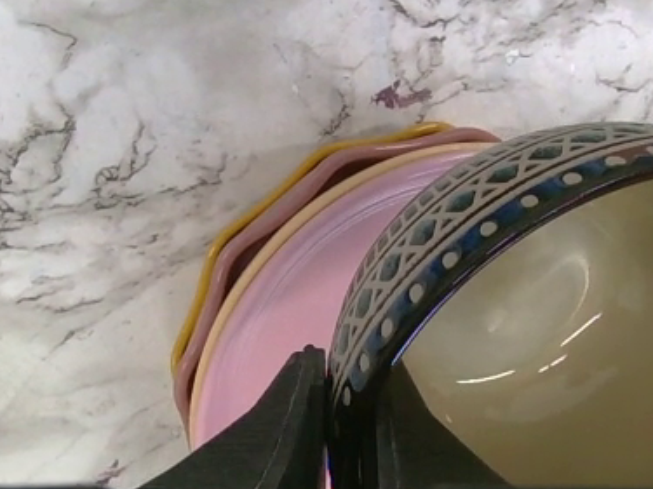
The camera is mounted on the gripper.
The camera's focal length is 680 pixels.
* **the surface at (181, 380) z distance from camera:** 239 millimetres
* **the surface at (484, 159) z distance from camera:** 124 millimetres
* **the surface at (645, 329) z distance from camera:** 162 millimetres
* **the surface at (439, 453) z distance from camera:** 87 millimetres
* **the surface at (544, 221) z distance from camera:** 101 millimetres
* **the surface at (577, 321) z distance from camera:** 168 millimetres
